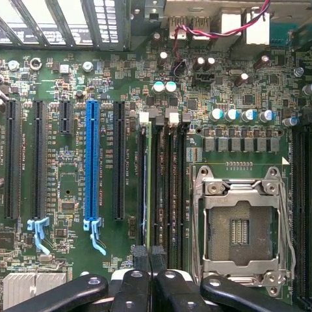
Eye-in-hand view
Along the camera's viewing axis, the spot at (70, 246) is 195 millimetres out.
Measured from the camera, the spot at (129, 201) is 202 millimetres away.
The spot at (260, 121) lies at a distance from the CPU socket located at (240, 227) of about 88 millimetres.
